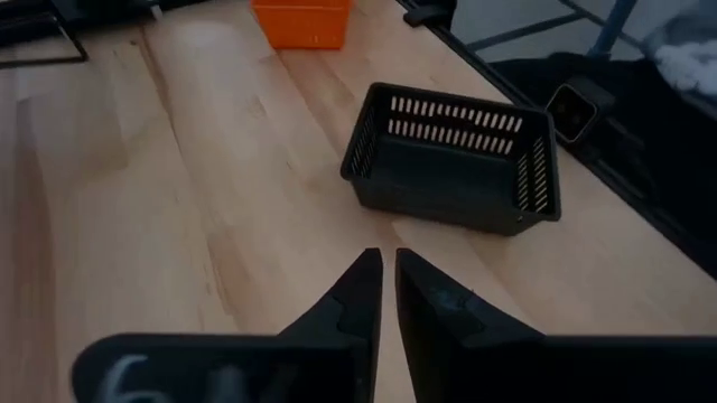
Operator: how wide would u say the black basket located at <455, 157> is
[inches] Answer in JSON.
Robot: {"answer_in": 6.2}
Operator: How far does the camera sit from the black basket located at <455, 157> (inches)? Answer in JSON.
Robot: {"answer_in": 13.6}
